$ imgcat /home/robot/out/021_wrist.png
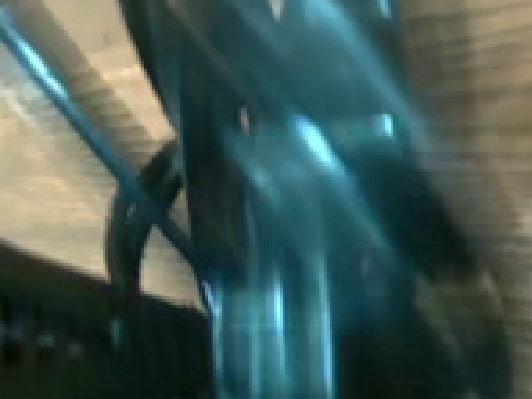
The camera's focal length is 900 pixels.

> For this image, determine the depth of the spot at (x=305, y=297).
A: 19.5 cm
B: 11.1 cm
B
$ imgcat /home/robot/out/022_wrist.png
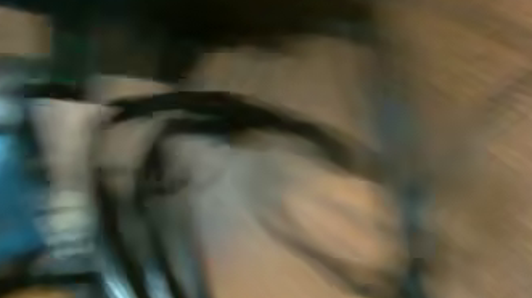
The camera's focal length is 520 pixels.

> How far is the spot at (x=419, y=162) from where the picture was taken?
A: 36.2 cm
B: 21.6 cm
B
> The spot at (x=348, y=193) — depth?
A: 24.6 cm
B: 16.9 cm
A
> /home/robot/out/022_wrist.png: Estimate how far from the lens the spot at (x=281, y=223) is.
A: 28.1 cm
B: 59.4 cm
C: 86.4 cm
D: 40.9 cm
A
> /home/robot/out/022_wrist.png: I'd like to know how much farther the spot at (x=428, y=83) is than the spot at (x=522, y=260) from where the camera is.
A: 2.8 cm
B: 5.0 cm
B
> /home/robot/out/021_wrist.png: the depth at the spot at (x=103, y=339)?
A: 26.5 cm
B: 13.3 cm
B
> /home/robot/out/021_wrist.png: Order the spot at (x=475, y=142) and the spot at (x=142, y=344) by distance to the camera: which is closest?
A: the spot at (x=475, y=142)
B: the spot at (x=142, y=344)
B
